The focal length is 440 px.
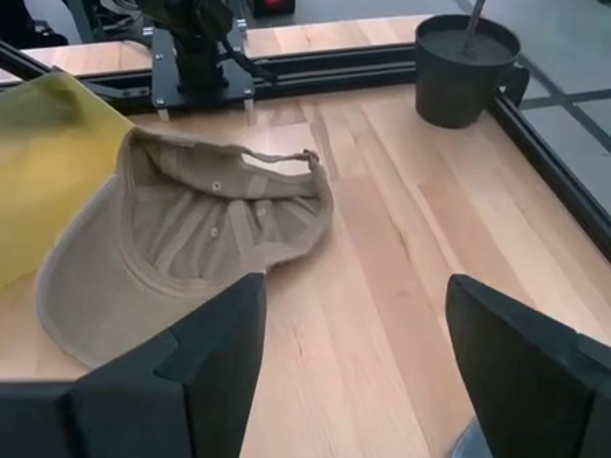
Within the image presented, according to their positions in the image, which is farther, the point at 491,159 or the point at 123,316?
the point at 491,159

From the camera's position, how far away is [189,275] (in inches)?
16.11

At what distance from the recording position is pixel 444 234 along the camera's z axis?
448 mm

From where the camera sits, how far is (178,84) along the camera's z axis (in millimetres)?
564

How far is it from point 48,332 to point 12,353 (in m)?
0.053

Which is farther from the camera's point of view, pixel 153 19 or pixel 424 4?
pixel 424 4

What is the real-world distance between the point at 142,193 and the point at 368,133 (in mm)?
281

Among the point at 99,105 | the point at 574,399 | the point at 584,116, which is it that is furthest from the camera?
the point at 584,116

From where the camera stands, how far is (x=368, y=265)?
0.422 m

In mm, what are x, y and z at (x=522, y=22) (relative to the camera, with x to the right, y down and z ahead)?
(1301, -1234, 2585)

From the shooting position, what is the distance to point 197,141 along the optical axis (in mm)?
418

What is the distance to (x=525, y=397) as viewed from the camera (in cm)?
7.2

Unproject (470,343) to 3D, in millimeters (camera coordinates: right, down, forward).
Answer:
(34, 24, 91)

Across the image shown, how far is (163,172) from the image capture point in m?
0.443

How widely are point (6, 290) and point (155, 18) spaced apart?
12.78 inches

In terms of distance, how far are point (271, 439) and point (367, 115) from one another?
0.410m

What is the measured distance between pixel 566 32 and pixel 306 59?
2.588 metres

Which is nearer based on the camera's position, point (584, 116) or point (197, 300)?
point (197, 300)

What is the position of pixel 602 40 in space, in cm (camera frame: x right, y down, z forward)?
(168.7, -107.2, 244.3)

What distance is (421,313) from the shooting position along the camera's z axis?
388mm

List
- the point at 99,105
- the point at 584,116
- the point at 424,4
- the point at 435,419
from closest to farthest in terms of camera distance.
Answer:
the point at 435,419
the point at 99,105
the point at 584,116
the point at 424,4

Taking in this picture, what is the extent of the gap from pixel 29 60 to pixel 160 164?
232 mm

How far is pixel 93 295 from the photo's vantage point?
1.196 feet
